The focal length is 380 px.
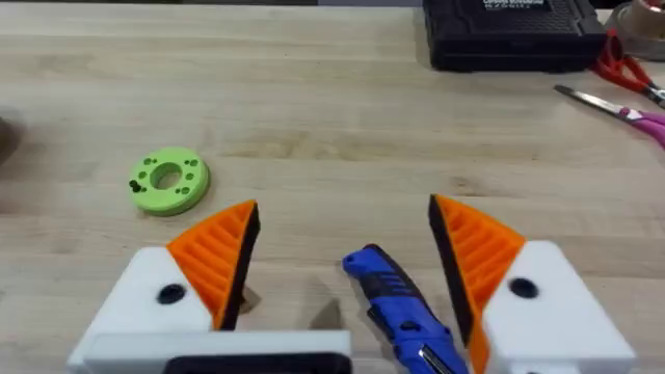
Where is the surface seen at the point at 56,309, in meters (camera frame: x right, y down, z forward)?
(-0.291, 0.133, 0.393)

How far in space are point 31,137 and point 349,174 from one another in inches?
16.97

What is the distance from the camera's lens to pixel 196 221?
0.44 meters

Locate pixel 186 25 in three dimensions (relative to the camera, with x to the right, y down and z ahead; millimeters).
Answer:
(-249, -258, 626)

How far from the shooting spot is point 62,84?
0.56 m

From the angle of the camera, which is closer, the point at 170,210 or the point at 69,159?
the point at 170,210

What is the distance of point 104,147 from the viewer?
0.50 m

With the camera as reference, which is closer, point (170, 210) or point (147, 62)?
point (170, 210)

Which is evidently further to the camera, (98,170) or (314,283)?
(98,170)

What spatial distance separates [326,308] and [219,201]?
181 millimetres

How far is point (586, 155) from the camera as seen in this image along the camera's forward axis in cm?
47.9

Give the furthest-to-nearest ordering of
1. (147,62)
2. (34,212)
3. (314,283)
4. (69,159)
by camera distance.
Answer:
(147,62)
(69,159)
(34,212)
(314,283)

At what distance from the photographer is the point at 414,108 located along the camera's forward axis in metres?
0.53

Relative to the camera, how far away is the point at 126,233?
43.6cm

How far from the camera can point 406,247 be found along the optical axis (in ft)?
1.38

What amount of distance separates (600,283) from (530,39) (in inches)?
12.59

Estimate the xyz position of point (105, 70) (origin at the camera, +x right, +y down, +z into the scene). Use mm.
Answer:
(-351, -169, 574)

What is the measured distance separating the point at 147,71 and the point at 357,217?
1.303 feet

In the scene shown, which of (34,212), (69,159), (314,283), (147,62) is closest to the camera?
(314,283)

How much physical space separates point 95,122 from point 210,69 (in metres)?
0.17

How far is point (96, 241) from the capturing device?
43.1 centimetres

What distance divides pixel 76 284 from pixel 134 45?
1.259ft

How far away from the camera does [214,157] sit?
489 mm
